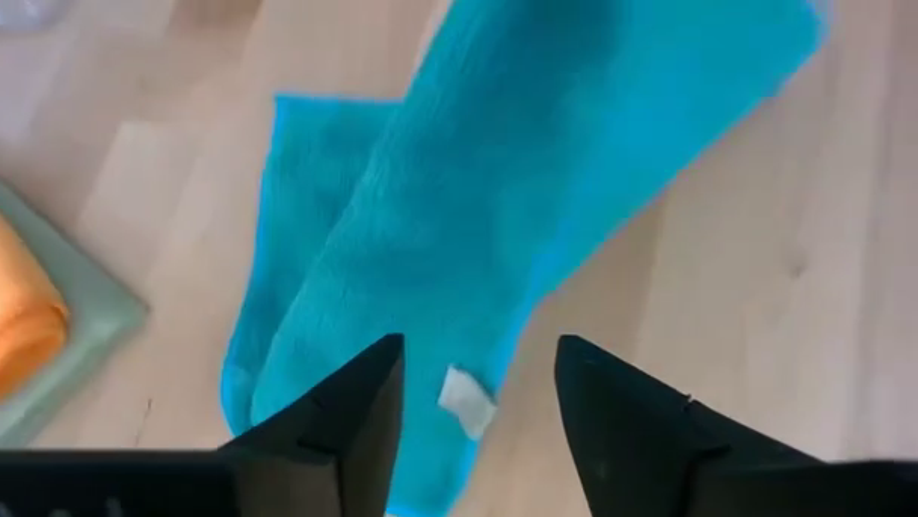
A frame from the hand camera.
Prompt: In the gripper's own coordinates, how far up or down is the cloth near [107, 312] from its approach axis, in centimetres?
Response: It's 3.6 centimetres down.

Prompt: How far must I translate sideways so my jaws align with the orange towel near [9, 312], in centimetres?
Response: For the orange towel near [9, 312]: 18.2 centimetres left.

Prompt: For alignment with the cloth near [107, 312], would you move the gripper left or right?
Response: It's left for the cloth near [107, 312].

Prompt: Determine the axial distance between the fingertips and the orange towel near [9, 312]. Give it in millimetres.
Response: Something like 79 millimetres.

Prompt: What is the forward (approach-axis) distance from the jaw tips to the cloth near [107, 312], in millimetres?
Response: I'd say 107 millimetres.

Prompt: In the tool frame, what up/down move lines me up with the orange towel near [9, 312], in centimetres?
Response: It's 2.4 centimetres down.

